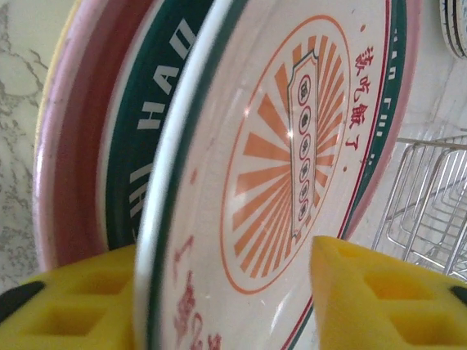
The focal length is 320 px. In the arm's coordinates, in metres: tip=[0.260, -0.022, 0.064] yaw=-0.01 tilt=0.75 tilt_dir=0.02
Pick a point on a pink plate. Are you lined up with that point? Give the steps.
Pink plate: pixel (73, 161)
Going straight down, the gripper lands at: (203, 216)
Offset right in the image ≈ -0.035 m
Offset up in the image ≈ 0.036 m
Image right, in the arm's axes = (cos(yaw), sin(yaw)) = (cos(-0.01), sin(-0.01)) = (1.000, -0.010)
Image up, in the arm's axes = (-sin(yaw), cos(yaw)) = (0.010, 1.000)
Move = offset right × image right + offset up × image up = -0.035 × (1.000, -0.010) + 0.036 × (0.010, 1.000) = (-0.035, 0.036) m
New position = tip + move = (0.260, -0.022) + (-0.035, 0.036) = (0.225, 0.014) m
Length of the move = √((-0.035)² + 0.036²) = 0.050 m
Lined up (within 0.02 m)? 0.050 ≥ 0.02, so no
